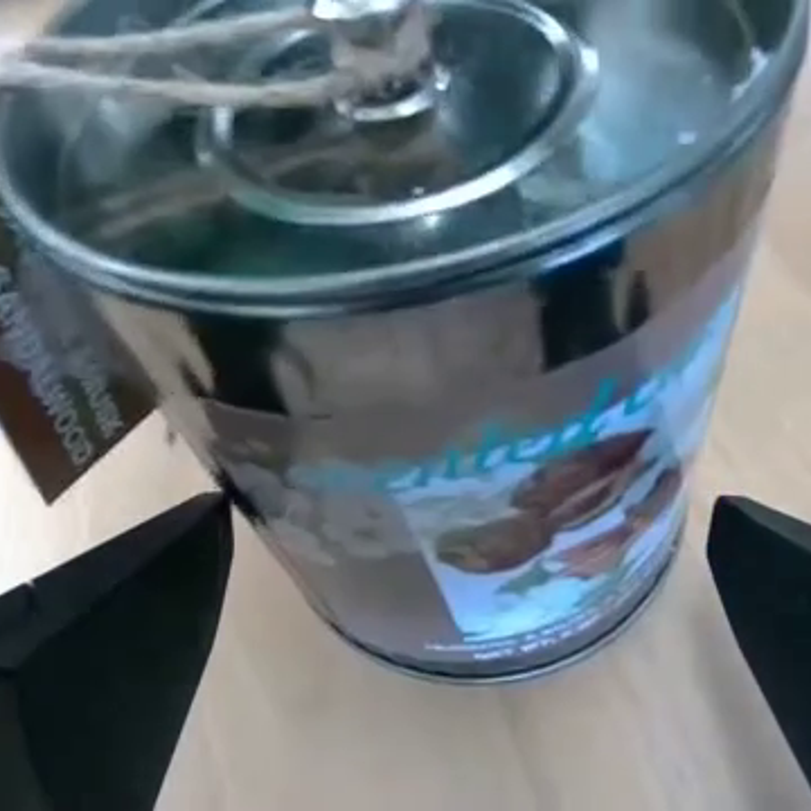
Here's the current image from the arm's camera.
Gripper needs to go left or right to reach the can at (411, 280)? Left.
